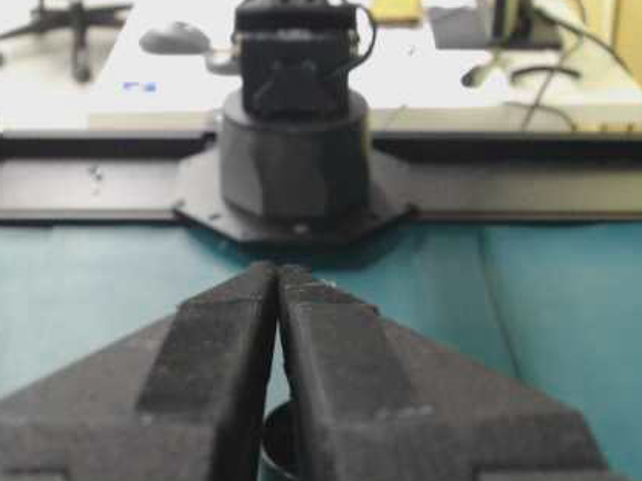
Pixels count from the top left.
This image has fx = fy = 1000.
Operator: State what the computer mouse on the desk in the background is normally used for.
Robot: Moving a computer's cursor
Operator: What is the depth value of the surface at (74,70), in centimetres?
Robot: 324.7 cm
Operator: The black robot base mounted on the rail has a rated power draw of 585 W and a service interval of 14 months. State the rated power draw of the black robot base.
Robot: 585 W
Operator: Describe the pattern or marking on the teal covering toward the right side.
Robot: Crease or fold lines
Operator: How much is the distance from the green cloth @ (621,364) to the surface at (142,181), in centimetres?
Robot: 41.3 cm
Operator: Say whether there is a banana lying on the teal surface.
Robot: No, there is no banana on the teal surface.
